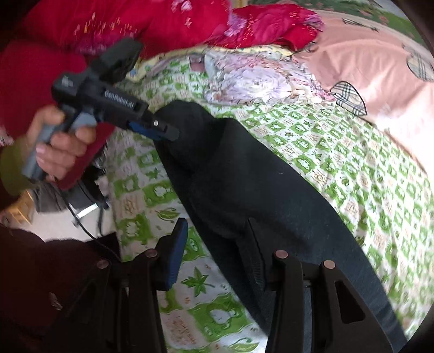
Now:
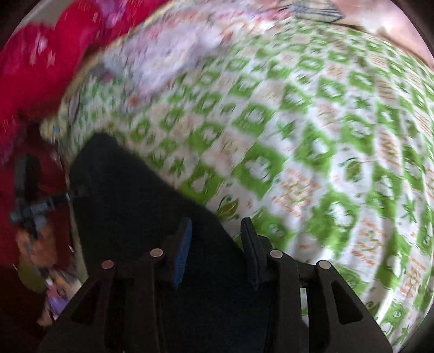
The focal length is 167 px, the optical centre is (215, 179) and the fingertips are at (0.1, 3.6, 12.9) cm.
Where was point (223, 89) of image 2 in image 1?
[286, 124]
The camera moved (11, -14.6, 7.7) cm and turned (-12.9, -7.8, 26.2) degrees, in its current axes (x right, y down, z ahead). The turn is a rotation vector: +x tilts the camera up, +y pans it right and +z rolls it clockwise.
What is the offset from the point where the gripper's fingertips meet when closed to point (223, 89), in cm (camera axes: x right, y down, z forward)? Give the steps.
Same point in image 1: (286, 124)
Lens distortion: too large to triangulate
Depth ≈ 21.5 cm
Right of the camera ≈ 1.3 cm
Down from the camera ≈ -12.9 cm
Offset = (right, down, depth) − fingertips = (1.3, -12.9, 21.5) − (0.1, 3.6, 12.9) = (1.2, -16.5, 8.6) cm
Would closing now pinch that exact spot? no
